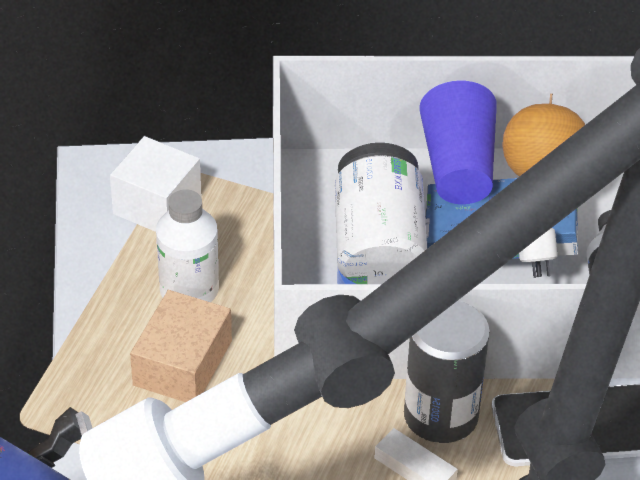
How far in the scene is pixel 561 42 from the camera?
3.100 meters

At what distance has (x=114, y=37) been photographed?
308.8 centimetres

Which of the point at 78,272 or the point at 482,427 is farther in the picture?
the point at 78,272

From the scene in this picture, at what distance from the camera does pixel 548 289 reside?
5.416 feet

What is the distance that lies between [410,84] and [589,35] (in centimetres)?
130.0

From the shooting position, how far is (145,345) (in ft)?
5.563

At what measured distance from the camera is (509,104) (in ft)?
6.213

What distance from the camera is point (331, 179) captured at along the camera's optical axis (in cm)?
190.3

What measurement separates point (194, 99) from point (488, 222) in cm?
173.4

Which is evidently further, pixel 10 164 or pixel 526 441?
pixel 10 164

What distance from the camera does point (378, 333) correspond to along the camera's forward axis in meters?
1.315

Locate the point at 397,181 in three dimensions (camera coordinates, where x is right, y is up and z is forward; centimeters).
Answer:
(7.0, 5.3, 174.0)

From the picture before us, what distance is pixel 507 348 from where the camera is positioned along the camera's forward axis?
67.19 inches

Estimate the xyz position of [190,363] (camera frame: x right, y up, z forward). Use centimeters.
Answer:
(-11.3, -10.7, 168.3)

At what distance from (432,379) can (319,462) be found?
13.0 centimetres

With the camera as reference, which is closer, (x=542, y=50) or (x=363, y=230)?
(x=363, y=230)
